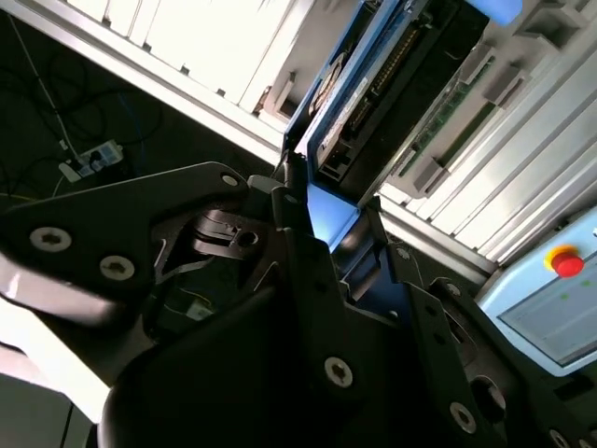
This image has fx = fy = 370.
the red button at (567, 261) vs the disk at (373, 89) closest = disk
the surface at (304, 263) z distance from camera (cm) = 8.8
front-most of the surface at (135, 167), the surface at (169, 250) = surface at (169, 250)
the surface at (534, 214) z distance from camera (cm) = 43.4
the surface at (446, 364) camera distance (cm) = 7.9
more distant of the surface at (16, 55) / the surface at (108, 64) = surface at (16, 55)
